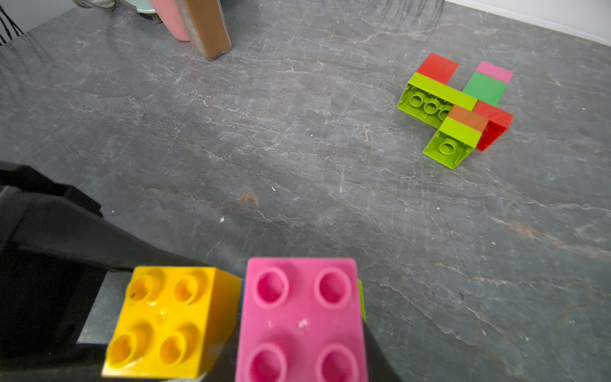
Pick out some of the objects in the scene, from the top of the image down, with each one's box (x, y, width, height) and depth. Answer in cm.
1. multicolored toy brick assembly: [397, 53, 116, 116], 19.2 cm
2. multicolored toy brick assembly: [102, 258, 266, 124], 5.4 cm

